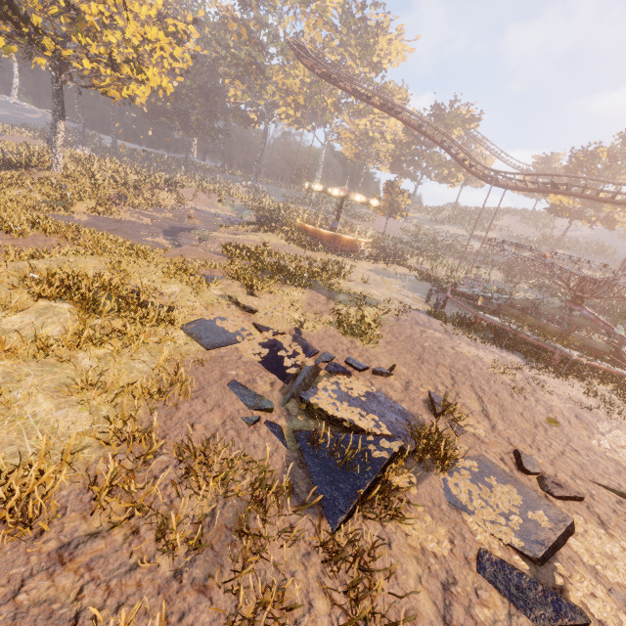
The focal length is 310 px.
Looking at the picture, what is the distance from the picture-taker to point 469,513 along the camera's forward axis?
489 cm

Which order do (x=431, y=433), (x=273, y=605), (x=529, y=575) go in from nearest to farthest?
(x=273, y=605) → (x=529, y=575) → (x=431, y=433)

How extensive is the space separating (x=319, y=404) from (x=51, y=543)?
4029 millimetres

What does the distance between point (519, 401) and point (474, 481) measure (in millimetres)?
4136

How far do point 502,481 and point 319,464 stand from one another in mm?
3425

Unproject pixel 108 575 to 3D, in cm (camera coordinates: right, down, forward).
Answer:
(-205, 262, 312)

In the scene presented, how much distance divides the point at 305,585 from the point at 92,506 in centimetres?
263

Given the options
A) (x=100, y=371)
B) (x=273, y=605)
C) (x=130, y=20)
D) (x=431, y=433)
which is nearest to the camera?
(x=273, y=605)

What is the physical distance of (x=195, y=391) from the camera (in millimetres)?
6012

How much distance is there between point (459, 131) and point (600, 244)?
29.1 metres

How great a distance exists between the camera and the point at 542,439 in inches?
296

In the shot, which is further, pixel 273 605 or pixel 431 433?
pixel 431 433

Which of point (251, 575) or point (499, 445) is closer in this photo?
point (251, 575)

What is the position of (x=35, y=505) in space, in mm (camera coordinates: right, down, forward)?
(-3139, 2176, 3543)

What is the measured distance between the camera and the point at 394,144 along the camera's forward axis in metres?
60.3

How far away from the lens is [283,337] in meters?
9.05

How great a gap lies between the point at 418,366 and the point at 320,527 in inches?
260

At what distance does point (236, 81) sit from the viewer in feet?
178

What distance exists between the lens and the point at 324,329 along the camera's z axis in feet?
34.8

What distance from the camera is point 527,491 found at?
5.47m

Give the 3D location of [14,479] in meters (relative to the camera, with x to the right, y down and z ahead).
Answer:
(-3.27, 1.82, 3.42)

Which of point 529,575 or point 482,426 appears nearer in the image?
point 529,575

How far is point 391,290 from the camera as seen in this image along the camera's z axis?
1875 cm
